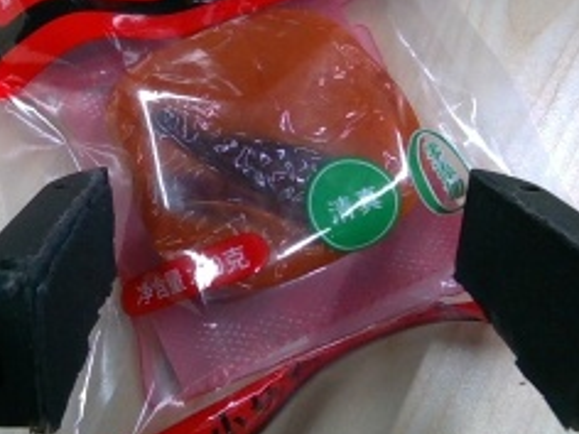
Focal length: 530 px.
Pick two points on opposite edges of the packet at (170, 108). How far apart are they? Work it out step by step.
Real size ≈ 11.9 cm
Opposite edges: (1, 166), (454, 12)
Size in the image = √((454 - 1)² + (166 - 12)²) = 478 px
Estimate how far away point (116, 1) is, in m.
0.106
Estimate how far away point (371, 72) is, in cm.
9.6
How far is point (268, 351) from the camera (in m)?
0.090
